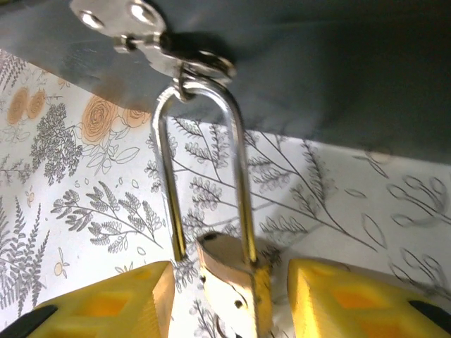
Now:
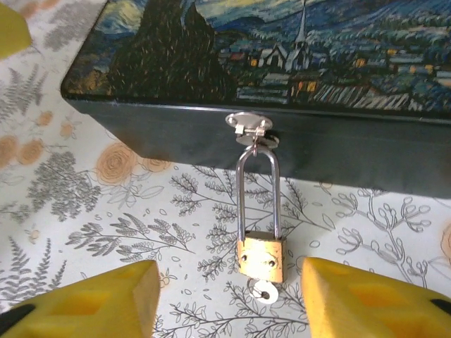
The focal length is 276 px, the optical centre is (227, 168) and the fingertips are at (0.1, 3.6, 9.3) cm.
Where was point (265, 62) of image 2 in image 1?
out of view
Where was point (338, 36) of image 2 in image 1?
out of view
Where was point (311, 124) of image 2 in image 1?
out of view
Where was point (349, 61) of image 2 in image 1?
out of view
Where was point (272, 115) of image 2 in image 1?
out of view
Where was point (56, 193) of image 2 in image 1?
[49, 152]
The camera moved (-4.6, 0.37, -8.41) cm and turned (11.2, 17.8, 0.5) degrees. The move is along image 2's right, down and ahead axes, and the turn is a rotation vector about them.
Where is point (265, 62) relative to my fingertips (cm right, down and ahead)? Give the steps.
Same point in image 1: out of view, so can't triangulate
Estimated depth: about 13.2 cm
Right of the camera = (x - centre x) * depth / focal length = (265 - 227) * 13.2 / 276 = 1.8 cm
Down from the camera = (y - centre y) * depth / focal length = (62 - 168) * 13.2 / 276 = -5.1 cm
From the fingertips = (right, down, depth) - fingertips = (1.8, -5.1, 13.2) - (0.1, 3.6, 9.3) = (1.7, -8.7, 3.9) cm
Between the fingers? no
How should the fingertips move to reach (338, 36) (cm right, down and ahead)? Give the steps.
Same point in image 1: out of view, so can't triangulate
Estimated depth: about 12.7 cm
Right of the camera = (x - centre x) * depth / focal length = (338 - 227) * 12.7 / 276 = 5.1 cm
Down from the camera = (y - centre y) * depth / focal length = (36 - 168) * 12.7 / 276 = -6.1 cm
From the fingertips = (right, down, depth) - fingertips = (5.1, -6.1, 12.7) - (0.1, 3.6, 9.3) = (5.0, -9.7, 3.4) cm
Between the fingers? no
